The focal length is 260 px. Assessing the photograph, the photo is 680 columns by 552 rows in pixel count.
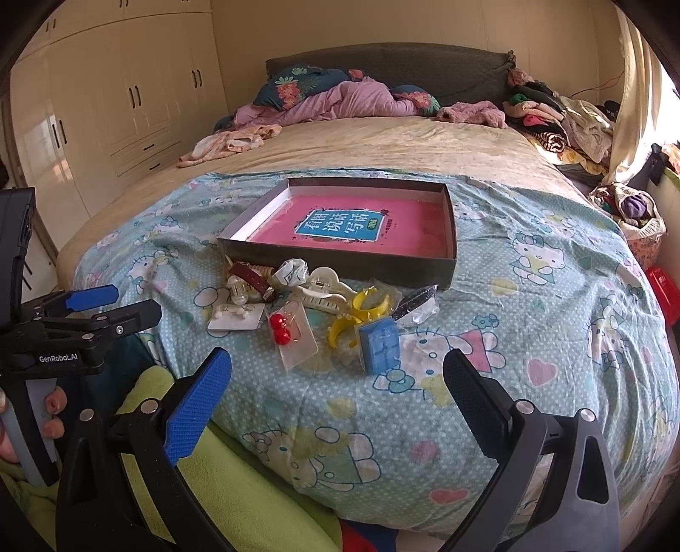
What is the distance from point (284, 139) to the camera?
1034 millimetres

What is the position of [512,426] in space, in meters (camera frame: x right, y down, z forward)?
(0.054, 0.045, 0.057)

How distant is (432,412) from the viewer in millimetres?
180

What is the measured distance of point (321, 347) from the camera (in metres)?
0.24

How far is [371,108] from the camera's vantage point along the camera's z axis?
1.31 meters

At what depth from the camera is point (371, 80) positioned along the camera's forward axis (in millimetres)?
1541

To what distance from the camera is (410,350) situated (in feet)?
0.75

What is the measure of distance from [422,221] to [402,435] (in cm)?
30.3

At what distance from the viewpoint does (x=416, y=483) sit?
15.5cm

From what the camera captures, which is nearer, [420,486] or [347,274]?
[420,486]

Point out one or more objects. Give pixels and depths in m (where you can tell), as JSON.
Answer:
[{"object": "white earring card", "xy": [235, 316], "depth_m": 0.273}, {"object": "clear packet", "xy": [280, 328]}, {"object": "headboard", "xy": [425, 67], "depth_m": 1.410}, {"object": "shallow dark box", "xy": [450, 237]}, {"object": "dark red strap", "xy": [250, 275], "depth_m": 0.272}]

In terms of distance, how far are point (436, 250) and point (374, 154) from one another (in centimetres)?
48.9

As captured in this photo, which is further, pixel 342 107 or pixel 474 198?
pixel 342 107

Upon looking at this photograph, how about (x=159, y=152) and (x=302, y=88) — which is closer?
(x=302, y=88)

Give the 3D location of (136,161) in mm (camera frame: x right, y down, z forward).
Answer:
(-1746, -1021, 1580)

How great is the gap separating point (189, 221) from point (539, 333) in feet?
2.06

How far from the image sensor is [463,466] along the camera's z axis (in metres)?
0.15

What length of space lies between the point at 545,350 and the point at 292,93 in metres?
1.64
